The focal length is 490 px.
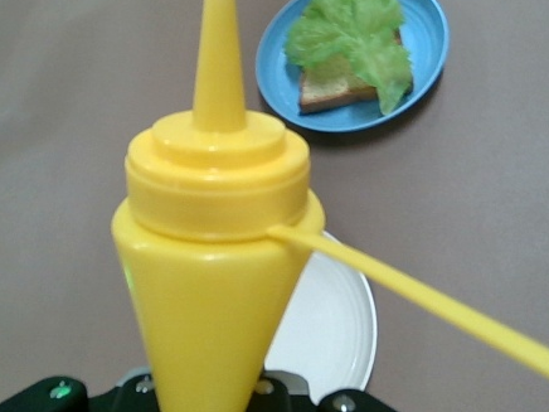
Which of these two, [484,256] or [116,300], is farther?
[116,300]

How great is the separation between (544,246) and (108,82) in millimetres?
510

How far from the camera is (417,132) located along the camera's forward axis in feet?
1.494

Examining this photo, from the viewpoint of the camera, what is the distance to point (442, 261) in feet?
1.356

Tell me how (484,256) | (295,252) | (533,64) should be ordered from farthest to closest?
(533,64)
(484,256)
(295,252)

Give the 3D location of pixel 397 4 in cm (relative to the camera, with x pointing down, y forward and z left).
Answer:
(-19.9, 46.9, -12.1)

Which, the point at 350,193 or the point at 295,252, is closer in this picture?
the point at 295,252

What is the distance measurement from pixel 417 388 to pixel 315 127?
23.9cm

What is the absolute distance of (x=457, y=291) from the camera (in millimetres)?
403

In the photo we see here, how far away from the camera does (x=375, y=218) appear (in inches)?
17.42

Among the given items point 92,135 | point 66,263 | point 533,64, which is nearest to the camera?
point 533,64

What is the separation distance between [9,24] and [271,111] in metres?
0.477

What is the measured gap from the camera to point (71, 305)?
1.700 feet

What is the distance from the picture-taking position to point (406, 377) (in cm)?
39.6

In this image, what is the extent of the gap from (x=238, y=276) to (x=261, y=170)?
0.84 inches

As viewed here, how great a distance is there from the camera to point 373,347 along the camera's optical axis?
39.2cm

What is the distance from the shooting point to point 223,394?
106mm

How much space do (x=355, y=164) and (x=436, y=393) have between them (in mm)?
206

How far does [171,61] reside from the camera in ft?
1.903

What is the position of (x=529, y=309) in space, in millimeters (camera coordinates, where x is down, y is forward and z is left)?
(79, 383, -196)

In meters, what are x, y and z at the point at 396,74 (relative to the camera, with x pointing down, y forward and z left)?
(-0.124, 0.456, -0.115)

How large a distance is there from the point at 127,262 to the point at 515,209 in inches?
14.98

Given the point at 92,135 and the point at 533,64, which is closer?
the point at 533,64
